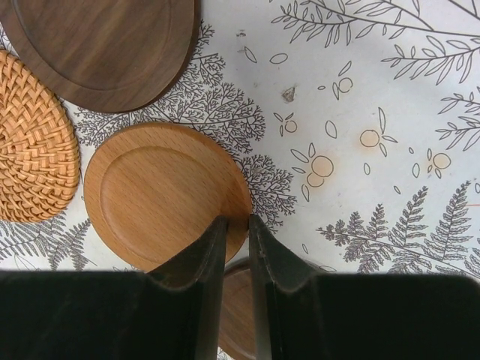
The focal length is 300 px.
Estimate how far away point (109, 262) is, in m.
0.184
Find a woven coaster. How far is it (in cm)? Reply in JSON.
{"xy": [39, 145], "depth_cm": 15.1}
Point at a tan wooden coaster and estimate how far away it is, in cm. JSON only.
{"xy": [160, 179], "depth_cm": 14.7}
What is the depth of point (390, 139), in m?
0.130
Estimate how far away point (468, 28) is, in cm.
11.0
